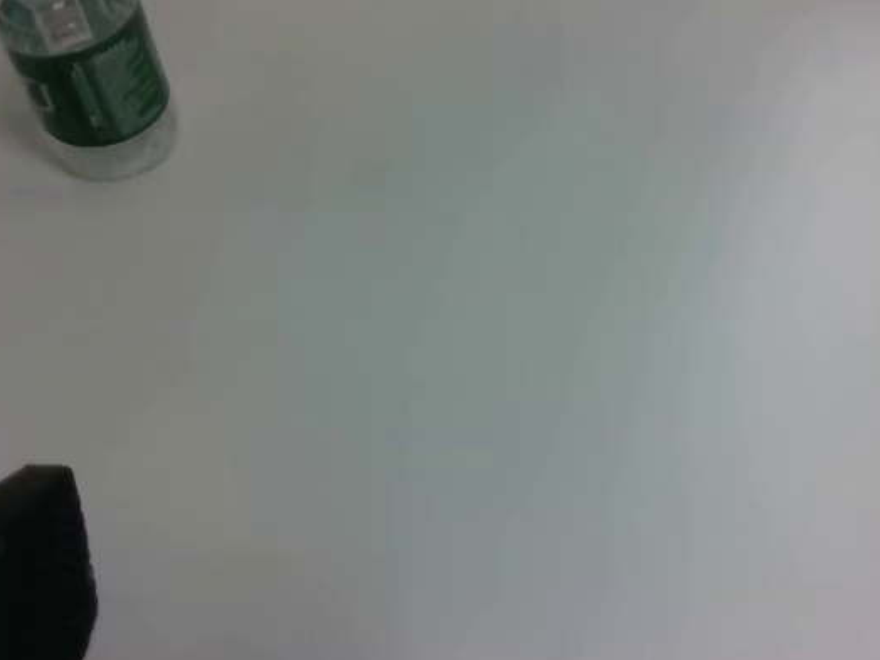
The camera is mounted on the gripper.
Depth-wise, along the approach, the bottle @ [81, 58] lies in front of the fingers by 29.2 cm.
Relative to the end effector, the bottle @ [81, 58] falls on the left.
